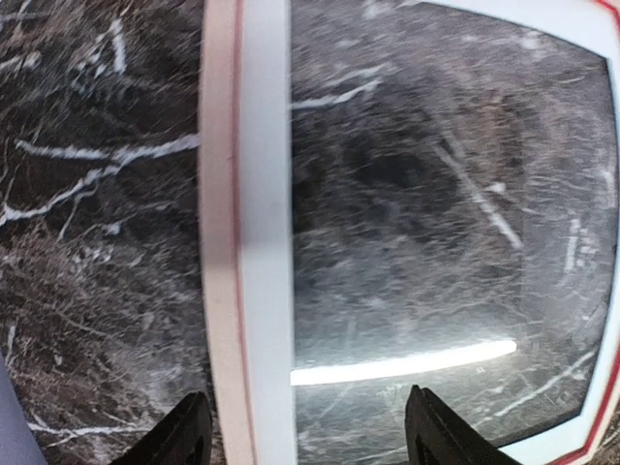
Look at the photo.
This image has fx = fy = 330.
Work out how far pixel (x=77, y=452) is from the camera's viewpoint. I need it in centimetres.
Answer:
18.0 centimetres.
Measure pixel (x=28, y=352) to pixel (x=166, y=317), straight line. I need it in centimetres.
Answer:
12.4 centimetres.
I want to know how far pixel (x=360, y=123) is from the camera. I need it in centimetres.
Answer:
16.4 centimetres.
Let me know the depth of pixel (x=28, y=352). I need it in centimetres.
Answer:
16.9 centimetres.
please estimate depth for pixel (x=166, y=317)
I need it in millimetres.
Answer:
171 millimetres.
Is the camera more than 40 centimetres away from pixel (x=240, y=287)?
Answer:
Nope.
